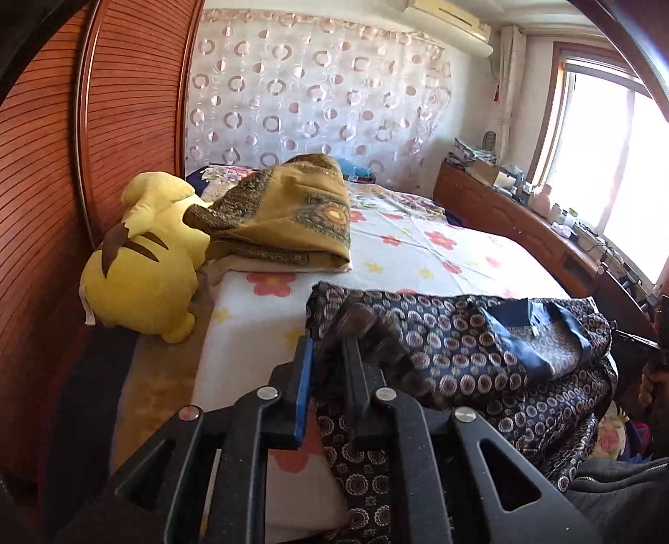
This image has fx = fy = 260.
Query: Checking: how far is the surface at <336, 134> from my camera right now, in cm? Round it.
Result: 174
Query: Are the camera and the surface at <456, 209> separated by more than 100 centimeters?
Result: yes
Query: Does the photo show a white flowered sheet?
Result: yes
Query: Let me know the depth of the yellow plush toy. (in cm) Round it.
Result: 34
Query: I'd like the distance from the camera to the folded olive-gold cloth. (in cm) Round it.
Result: 25
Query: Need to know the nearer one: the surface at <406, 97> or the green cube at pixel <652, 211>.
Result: no green cube in this image
